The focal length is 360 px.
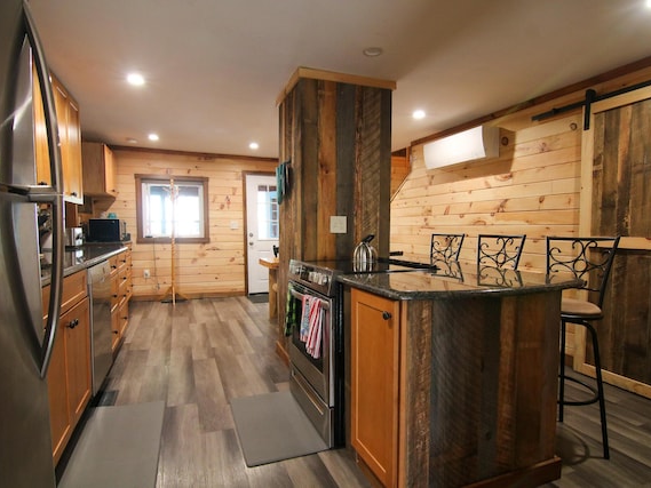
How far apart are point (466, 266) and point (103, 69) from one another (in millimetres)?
2953

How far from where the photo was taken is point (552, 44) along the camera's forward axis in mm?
2354

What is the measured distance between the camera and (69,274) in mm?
1920

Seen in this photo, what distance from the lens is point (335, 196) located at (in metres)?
2.85

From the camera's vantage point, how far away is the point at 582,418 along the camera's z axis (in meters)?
2.26

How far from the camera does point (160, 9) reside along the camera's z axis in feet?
6.41

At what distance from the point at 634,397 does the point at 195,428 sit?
9.75 ft

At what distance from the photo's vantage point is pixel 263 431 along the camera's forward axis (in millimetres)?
2105

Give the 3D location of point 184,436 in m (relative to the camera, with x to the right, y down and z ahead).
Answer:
(-0.80, 1.09, 2.06)

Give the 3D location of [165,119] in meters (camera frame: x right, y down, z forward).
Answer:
(-1.76, -1.37, 3.97)

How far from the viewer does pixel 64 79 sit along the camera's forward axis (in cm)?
287

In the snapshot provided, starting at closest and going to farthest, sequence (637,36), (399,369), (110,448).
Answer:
(399,369), (110,448), (637,36)

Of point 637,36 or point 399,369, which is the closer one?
point 399,369

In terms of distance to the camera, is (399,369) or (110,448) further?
(110,448)

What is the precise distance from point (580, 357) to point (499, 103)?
238 centimetres

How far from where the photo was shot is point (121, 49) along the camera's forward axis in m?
2.39

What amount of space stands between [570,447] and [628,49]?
8.43ft

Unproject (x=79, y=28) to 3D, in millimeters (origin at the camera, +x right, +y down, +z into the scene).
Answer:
(-1447, -1272, 2130)

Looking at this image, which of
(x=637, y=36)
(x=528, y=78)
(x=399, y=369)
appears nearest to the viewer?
(x=399, y=369)

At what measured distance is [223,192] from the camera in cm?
587

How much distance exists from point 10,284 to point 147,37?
201 centimetres

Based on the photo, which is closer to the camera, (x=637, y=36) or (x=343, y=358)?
(x=343, y=358)

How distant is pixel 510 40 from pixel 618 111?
1.10 meters
